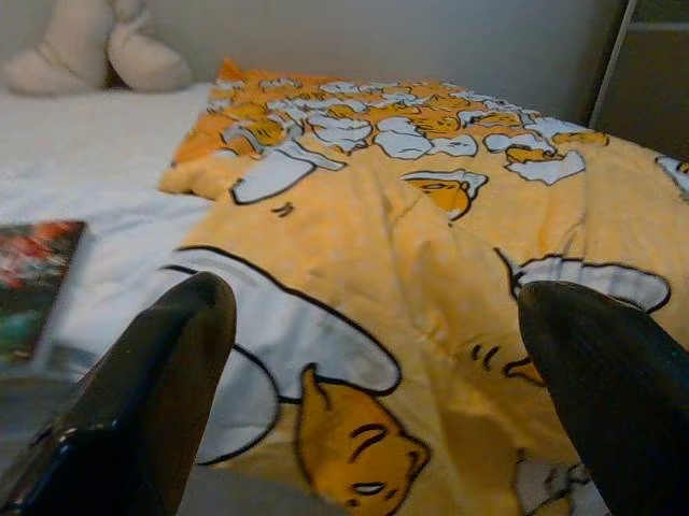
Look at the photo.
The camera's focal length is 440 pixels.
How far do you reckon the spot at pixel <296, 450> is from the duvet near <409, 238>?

222 millimeters.

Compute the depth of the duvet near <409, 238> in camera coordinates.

427 millimeters.

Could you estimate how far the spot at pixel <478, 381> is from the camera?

420 millimeters.

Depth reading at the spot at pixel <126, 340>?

70 millimeters.

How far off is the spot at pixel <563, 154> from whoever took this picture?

732 millimeters.

